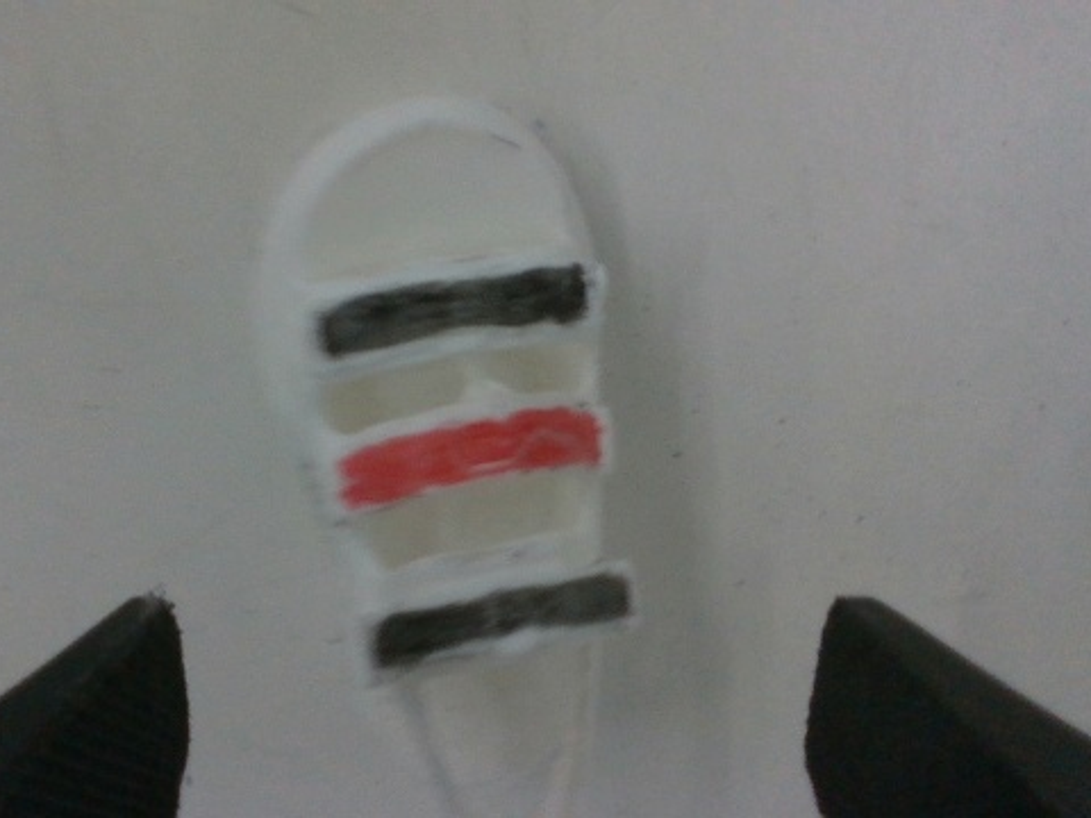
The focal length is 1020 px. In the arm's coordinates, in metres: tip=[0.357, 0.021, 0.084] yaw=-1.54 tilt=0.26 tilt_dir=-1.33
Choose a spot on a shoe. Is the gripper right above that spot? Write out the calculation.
Shoe: at (457, 466)
Spot straight below the gripper: (437, 587)
Gap right in the picture ≈ 0.003 m
Gap up in the picture ≈ 0.016 m
Picture right, in the arm's axes = (cos(yaw), sin(yaw)) = (cos(-1.54), sin(-1.54)) = (0.031, -1.000)
Picture up, in the arm's axes = (-sin(yaw), cos(yaw)) = (1.000, 0.031)
Move = gap right · picture right + gap up · picture up = 0.003 · (0.031, -1.000) + 0.016 · (1.000, 0.031) = (0.016, -0.003) m
Goal = tip + move = (0.357, 0.021) + (0.016, -0.003) = (0.373, 0.018) m
Distance to move = √(0.016² + (-0.003)²) = 0.016 m
Lined up (within 0.02 m)? 0.016 < 0.02, so yes
